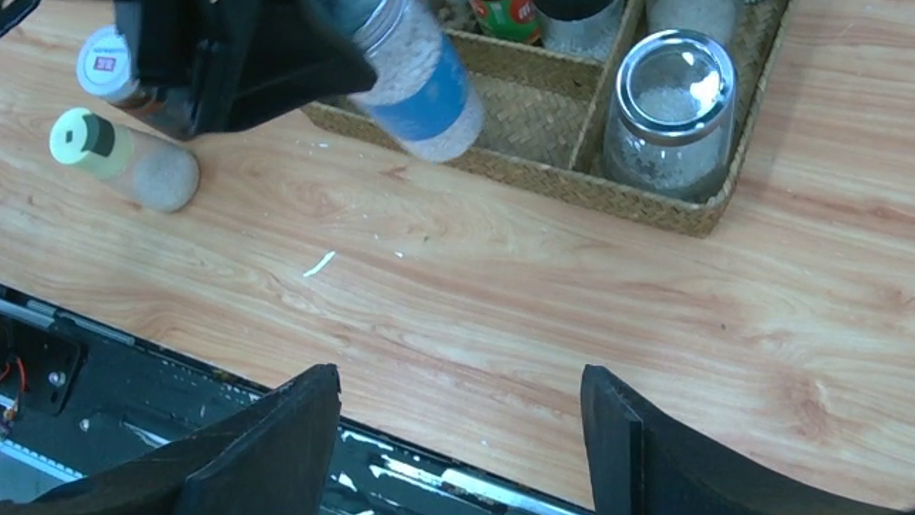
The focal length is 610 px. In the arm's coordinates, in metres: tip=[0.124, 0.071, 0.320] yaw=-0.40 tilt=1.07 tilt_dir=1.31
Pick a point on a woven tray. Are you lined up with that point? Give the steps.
Woven tray: pixel (544, 88)
Spot straight below the gripper: (576, 394)
Gap right in the image ≈ -0.020 m
Gap up in the image ≈ 0.240 m
Image right, in the arm's axes = (cos(yaw), sin(yaw)) = (cos(-0.40), sin(-0.40)) = (0.921, -0.389)
Image up, in the arm's axes = (-sin(yaw), cos(yaw)) = (0.389, 0.921)
Move = gap right * image right + gap up * image up = -0.020 * (0.921, -0.389) + 0.240 * (0.389, 0.921) = (0.075, 0.229) m
New position = tip + move = (0.124, 0.071) + (0.075, 0.229) = (0.199, 0.300) m
Length of the move = sqrt(0.075^2 + 0.229^2) = 0.241 m
Lined up (within 0.02 m)? 0.241 >= 0.02, so no
